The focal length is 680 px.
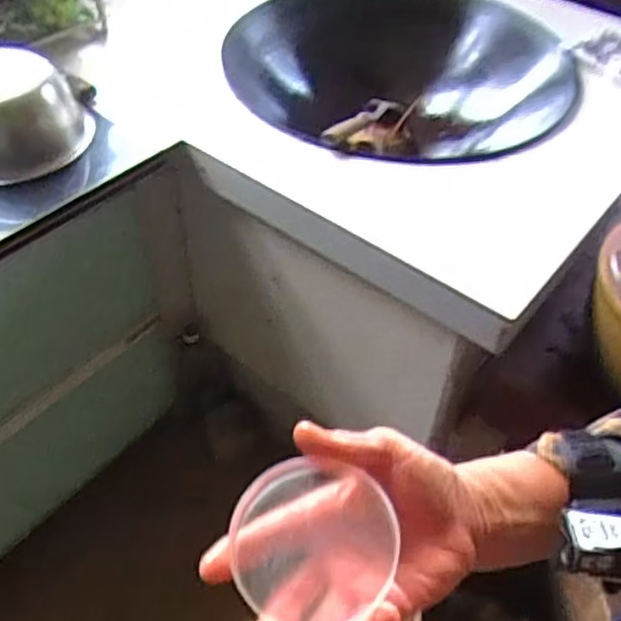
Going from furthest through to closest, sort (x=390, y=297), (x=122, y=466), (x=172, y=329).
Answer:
(x=122, y=466) → (x=172, y=329) → (x=390, y=297)

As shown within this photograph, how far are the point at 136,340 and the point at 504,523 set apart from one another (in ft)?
3.063

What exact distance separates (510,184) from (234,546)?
92.8cm

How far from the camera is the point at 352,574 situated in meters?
0.373

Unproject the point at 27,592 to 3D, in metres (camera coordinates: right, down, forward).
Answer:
(-0.513, 0.512, 1.256)

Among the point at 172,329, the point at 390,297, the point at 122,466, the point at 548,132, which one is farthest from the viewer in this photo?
the point at 122,466

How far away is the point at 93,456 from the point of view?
53.16 inches

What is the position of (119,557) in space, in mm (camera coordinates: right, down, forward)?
(-367, 472, 1320)

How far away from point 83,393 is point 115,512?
0.266 meters

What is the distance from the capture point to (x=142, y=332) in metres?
1.223

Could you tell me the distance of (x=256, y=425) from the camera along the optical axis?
1.458 m

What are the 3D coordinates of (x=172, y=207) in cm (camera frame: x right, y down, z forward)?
(-21.3, -15.8, 104.9)

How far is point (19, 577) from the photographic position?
126.6 centimetres

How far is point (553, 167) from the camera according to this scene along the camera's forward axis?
1.151 metres

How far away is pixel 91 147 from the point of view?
103.6cm

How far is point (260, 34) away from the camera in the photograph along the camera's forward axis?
1.251m

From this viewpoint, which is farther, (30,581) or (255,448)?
(255,448)

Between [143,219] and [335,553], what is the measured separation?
0.773 meters

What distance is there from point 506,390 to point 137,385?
69.2 centimetres

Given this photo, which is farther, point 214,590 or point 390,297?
point 214,590

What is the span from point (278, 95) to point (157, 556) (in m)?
0.911

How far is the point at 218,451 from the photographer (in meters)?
1.438

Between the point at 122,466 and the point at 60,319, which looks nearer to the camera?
the point at 60,319
